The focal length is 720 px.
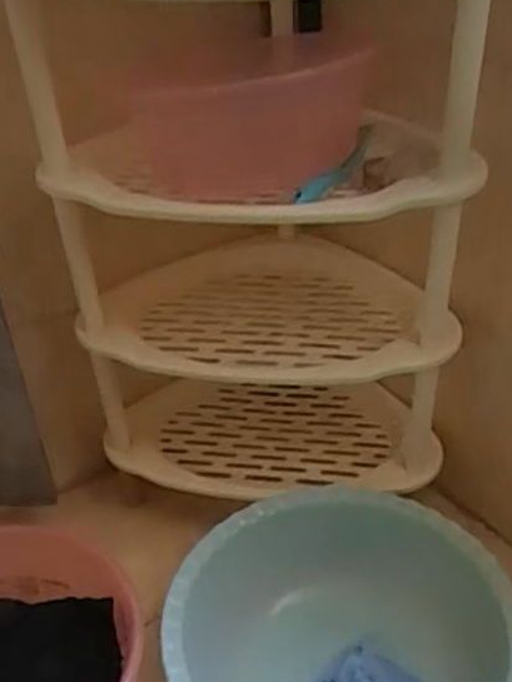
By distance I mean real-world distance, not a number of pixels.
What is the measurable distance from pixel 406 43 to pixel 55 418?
0.637 m

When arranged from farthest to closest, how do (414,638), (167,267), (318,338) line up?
(167,267) > (318,338) > (414,638)

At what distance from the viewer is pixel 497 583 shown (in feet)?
2.505

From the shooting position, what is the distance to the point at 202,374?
2.789ft

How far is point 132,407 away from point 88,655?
41.1cm

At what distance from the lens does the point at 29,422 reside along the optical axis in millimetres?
923

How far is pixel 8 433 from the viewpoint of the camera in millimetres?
929

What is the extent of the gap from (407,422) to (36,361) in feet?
1.647

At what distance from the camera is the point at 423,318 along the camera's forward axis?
866 mm

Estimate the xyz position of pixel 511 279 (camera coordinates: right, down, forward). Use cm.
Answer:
(29.6, -6.9, 84.5)

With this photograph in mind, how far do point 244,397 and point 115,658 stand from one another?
47.0 cm

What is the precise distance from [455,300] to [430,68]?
0.878ft

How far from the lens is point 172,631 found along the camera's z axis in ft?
2.373

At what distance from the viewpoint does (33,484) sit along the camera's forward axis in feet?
3.175

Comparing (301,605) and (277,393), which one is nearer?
(301,605)

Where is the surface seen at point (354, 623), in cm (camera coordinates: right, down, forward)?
(12.0, 34.3, 83.6)

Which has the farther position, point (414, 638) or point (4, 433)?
point (4, 433)

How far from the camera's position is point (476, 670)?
0.789m

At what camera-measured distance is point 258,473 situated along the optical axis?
0.988m

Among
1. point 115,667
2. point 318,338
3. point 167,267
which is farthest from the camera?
point 167,267

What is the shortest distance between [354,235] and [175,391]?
34.8cm

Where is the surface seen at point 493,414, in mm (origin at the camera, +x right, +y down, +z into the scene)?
(297, 93, 890)
